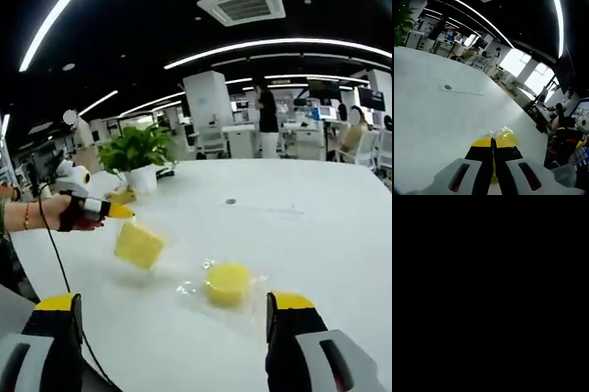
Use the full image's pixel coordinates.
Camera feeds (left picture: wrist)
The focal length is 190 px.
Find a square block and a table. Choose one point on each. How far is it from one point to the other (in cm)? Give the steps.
Square block: at (139, 245), depth ≈ 36.6 cm
Table: at (334, 234), depth ≈ 34.0 cm
Difference in the image plane ≈ 46.3 cm
Depth difference = 36.6 - 34.0 = 2.6 cm
Straight-line distance = √(difference in the image plane² + depth difference²) = √(46.3² + 2.6²) = 46.4 cm
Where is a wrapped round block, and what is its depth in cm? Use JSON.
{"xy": [226, 283], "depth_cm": 28.8}
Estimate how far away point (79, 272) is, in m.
0.46
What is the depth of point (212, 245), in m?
0.45
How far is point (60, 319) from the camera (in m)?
0.07
